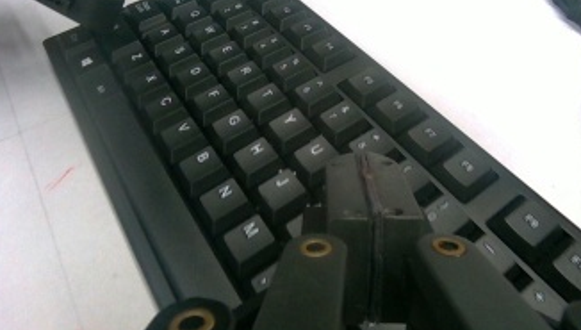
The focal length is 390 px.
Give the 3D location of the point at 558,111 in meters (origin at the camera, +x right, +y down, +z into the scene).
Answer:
(0.130, -0.026, 0.176)

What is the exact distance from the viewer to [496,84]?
0.621 feet

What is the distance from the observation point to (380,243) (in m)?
0.08

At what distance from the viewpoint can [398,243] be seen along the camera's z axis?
7.6 cm

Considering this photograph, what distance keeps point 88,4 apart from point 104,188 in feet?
0.27

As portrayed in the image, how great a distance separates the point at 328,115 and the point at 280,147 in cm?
2.4

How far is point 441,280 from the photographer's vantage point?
0.06 metres

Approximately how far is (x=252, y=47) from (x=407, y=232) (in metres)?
0.14

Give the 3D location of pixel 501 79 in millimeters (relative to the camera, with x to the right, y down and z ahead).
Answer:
(109, -44, 191)

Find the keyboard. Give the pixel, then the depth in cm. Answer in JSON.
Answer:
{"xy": [241, 118], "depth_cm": 16.2}

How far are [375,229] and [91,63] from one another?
0.18 meters

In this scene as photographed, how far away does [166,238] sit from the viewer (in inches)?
5.43

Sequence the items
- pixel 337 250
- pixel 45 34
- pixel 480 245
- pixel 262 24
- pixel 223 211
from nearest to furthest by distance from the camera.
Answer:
pixel 337 250 → pixel 480 245 → pixel 223 211 → pixel 262 24 → pixel 45 34

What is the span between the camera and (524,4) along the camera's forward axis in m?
0.23

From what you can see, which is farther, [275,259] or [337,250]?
[275,259]

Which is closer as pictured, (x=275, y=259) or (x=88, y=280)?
(x=275, y=259)

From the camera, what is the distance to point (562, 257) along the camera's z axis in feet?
0.37

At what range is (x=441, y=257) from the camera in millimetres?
65
